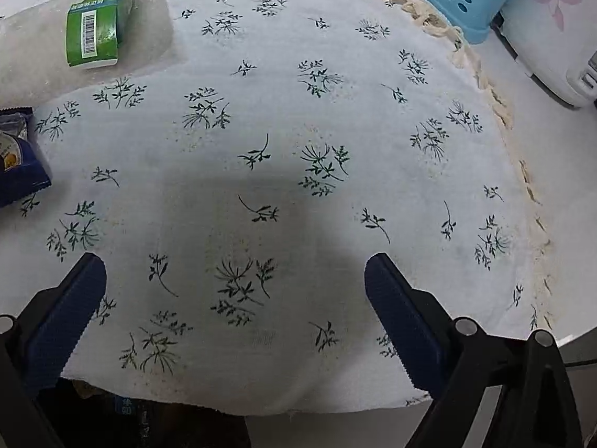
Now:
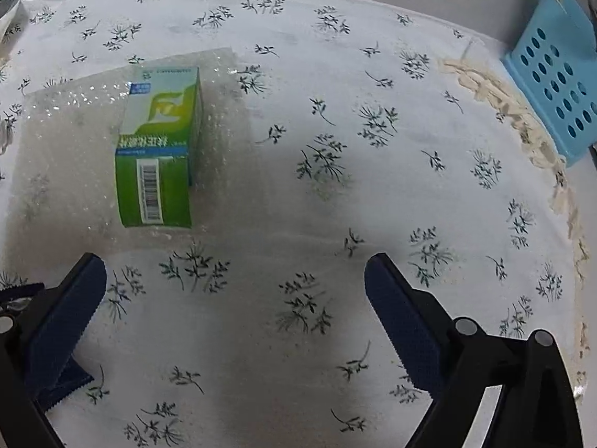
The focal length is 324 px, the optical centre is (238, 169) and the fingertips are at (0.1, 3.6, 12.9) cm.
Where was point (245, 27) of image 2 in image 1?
out of view
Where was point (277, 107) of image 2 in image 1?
[190, 1]
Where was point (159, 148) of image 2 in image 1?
[97, 4]
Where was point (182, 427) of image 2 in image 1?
[98, 225]
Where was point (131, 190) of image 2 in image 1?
[76, 36]
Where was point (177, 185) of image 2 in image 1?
[109, 22]
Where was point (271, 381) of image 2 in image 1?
[178, 169]
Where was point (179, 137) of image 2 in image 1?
out of view
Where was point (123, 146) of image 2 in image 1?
[73, 9]
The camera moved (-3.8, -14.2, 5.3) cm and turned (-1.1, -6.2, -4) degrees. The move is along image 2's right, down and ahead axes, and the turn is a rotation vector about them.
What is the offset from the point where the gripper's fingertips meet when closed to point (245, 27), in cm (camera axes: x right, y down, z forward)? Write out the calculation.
Same point in image 1: out of view, so can't triangulate
Depth ≈ 31.4 cm
Right of the camera ≈ 0.8 cm
Down from the camera ≈ -14.7 cm
Offset = (right, down, depth) − fingertips = (0.8, -14.7, 31.4) − (0.1, 3.6, 12.9) = (0.7, -18.3, 18.5) cm
Is that point where the fingertips would close? no
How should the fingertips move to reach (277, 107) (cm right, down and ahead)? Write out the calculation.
Same point in image 1: (190, 1)
Lens distortion: too large to triangulate
Depth ≈ 26.5 cm
Right of the camera = (x − centre x) × depth ÷ focal length = (277 − 238) × 26.5 ÷ 324 = 3.2 cm
Down from the camera = (y − centre y) × depth ÷ focal length = (107 − 169) × 26.5 ÷ 324 = -5.1 cm
Offset = (right, down, depth) − fingertips = (3.2, -5.1, 26.5) − (0.1, 3.6, 12.9) = (3.1, -8.7, 13.6) cm
Is that point where the fingertips would close? no
